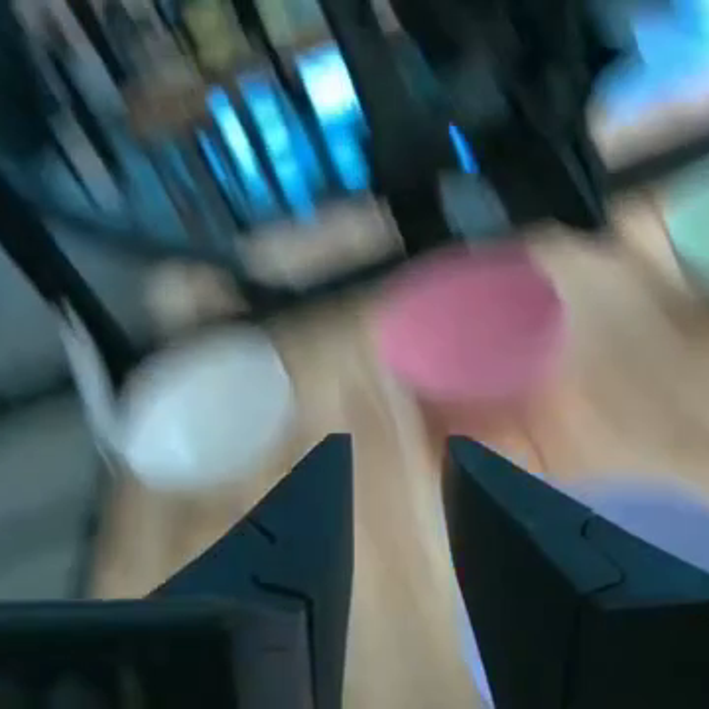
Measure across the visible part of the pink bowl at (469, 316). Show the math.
Actual span ≈ 15.3 cm
Edges: (374, 328), (563, 320)
Span in the image = √((563 - 374)² + (328 - 320)²) = 189 px
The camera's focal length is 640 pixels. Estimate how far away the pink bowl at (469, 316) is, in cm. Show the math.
Distance = focal length × actual span / span in the image = 640 × 15.3 / 189 = 51.8 cm
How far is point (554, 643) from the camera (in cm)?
6.6
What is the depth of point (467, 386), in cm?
54.9
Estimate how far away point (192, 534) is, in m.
0.545
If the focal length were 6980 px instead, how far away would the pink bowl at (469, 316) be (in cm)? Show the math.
Distance = focal length × actual span / span in the image = 6980 × 15.3 / 189 = 565.0 cm
